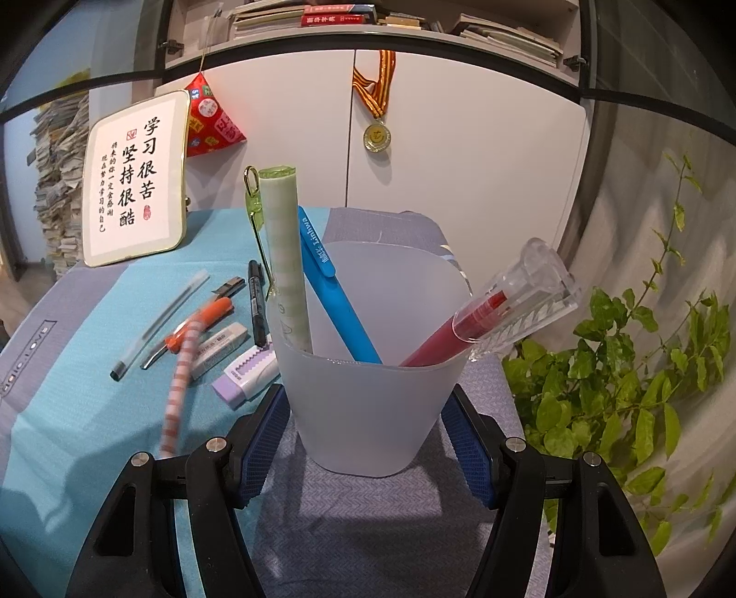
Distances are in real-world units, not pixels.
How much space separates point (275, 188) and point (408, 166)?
0.546m

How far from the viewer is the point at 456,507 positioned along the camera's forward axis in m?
0.116

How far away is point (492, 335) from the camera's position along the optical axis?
6.3 centimetres

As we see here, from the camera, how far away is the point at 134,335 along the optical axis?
18.7 cm

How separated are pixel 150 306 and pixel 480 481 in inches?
11.38

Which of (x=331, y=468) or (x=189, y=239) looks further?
(x=189, y=239)

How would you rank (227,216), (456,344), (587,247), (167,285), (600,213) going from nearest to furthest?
(456,344)
(167,285)
(227,216)
(600,213)
(587,247)

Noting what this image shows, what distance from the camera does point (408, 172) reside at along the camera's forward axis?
1.740ft

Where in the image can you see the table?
[69,414]

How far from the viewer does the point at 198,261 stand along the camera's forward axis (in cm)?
28.3

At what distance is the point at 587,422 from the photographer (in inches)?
11.94

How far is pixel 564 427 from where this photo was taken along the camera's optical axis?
27.2 centimetres

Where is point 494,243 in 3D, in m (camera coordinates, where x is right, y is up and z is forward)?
(0.303, 0.168, 0.606)

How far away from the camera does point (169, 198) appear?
0.921 feet

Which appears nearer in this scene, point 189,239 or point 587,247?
point 189,239

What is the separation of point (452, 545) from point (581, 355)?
0.298 m

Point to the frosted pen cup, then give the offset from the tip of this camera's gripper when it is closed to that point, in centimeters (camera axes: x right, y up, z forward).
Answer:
(368, 414), offset (0.0, 0.5, -4.2)

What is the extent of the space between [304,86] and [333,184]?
23.1cm

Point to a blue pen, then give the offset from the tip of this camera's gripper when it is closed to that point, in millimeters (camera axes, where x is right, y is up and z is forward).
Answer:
(336, 294), offset (-12, 44, -22)

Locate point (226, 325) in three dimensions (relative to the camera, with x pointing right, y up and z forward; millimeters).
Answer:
(-111, -9, 208)
